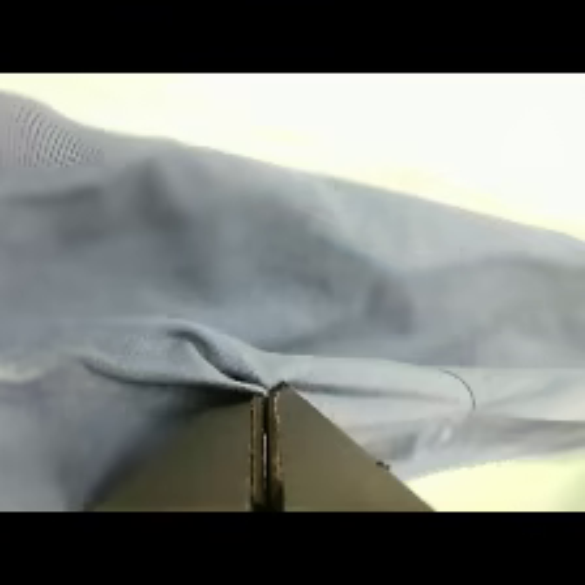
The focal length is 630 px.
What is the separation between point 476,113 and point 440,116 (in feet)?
0.09

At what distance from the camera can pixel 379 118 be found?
0.28 metres

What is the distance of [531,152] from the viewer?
1.186 feet

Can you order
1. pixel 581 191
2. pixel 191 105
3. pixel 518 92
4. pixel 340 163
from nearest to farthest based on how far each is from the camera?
pixel 191 105 < pixel 340 163 < pixel 518 92 < pixel 581 191

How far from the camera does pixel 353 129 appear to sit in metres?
0.28

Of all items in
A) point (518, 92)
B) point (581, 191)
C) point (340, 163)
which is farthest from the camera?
point (581, 191)

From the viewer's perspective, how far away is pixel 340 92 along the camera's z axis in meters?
0.27

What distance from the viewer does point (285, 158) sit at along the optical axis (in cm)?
25.9

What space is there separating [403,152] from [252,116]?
0.290ft

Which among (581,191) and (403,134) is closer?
(403,134)

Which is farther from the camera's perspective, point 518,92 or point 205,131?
point 518,92

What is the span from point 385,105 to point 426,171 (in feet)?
0.15

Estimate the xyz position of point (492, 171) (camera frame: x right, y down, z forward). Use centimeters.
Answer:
(12.0, -7.2, 34.2)

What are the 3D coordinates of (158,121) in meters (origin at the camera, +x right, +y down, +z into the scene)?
(-0.041, -0.064, 0.222)

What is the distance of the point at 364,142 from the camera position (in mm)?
282

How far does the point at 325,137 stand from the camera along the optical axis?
26.8 centimetres

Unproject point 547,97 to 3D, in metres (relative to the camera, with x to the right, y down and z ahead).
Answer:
(0.153, -0.114, 0.350)

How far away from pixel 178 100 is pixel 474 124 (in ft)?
0.56

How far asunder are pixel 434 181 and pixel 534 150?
0.09 metres

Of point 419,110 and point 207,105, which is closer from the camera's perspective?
point 207,105

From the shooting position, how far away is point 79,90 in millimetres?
204

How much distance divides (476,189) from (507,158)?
0.092 feet

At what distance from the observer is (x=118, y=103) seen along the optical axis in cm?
21.2
